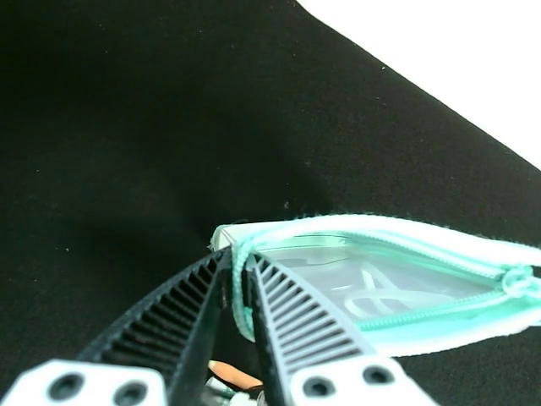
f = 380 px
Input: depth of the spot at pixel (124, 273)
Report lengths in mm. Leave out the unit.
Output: 258
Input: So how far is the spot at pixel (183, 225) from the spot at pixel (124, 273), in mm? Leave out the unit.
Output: 49
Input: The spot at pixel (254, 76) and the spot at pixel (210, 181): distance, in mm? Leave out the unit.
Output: 86
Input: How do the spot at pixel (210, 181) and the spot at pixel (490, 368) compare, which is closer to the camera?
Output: spot at pixel (210, 181)
